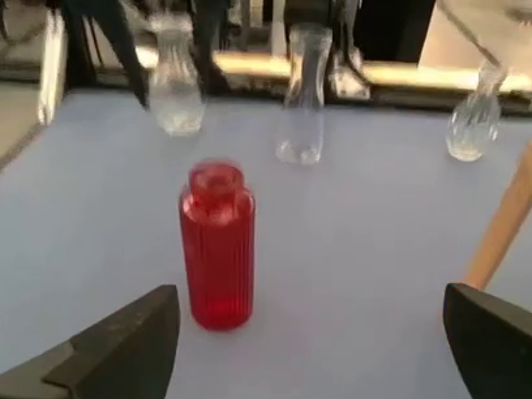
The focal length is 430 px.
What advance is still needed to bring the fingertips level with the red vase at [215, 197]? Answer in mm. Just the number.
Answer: 166
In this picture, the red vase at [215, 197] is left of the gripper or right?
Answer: left
